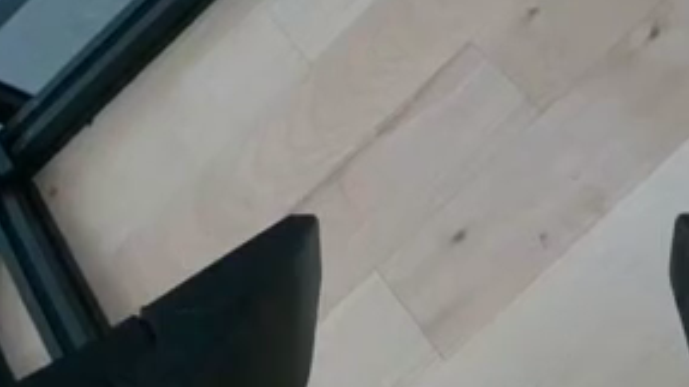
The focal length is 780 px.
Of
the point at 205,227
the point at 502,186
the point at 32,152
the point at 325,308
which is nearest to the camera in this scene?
the point at 502,186

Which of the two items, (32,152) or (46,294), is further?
(32,152)

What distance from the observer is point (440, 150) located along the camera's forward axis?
322 mm

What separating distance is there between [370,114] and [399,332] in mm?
94

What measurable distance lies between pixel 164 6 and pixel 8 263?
0.457 feet

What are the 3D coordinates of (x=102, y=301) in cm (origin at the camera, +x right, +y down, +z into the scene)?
(-11.0, 4.9, 38.0)

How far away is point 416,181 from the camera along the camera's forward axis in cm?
32.4

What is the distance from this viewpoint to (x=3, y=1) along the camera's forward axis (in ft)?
5.705

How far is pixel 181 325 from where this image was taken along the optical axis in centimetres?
7.5

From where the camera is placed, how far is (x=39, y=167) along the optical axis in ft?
1.351

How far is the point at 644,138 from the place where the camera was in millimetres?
287

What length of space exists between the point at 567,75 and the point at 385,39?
85 millimetres

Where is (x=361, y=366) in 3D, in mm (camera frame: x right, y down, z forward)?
(8, 68, 318)

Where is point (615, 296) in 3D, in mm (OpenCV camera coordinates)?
(100, 38, 280)

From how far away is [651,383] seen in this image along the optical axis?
269mm

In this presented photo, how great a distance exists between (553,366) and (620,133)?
0.092 meters

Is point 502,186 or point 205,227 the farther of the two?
point 205,227

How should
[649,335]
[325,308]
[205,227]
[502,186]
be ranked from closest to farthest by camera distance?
[649,335] < [502,186] < [325,308] < [205,227]

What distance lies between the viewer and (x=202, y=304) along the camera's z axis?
79 mm

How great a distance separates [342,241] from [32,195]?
16.8 centimetres

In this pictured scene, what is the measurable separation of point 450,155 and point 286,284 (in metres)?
0.237

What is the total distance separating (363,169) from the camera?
1.101ft

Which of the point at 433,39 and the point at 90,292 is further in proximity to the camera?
the point at 90,292
